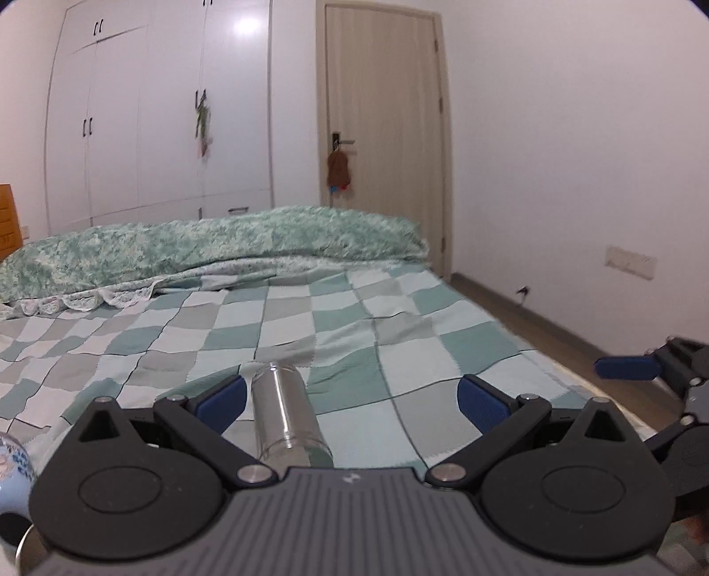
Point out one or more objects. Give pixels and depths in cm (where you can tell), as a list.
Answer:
- light blue cup [13,479]
- silver metal cup [286,417]: 27.7 cm
- checkered bedspread [399,324]: 53.0 cm
- rumpled green duvet [213,248]: 84.3 cm

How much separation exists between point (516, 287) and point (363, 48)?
180.0 centimetres

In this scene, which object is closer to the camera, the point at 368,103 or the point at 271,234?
the point at 271,234

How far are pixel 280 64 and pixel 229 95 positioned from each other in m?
0.369

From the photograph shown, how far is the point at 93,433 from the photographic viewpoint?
0.218 feet

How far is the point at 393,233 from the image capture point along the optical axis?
102.1 centimetres

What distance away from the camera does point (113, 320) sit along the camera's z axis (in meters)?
0.610

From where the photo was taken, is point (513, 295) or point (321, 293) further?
point (513, 295)

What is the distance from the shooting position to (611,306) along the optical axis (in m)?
1.089

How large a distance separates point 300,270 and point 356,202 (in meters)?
1.335

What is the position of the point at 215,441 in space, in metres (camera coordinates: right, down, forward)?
(-0.034, 0.036, 0.071)

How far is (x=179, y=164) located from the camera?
1718 millimetres

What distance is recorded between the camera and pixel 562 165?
48.45 inches

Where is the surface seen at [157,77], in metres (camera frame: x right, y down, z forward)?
(-1.249, -1.385, 1.483)

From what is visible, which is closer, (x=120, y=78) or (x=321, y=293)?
(x=321, y=293)

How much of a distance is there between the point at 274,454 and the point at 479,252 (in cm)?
204.9

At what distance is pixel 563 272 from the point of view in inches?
53.42

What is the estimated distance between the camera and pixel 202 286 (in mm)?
778
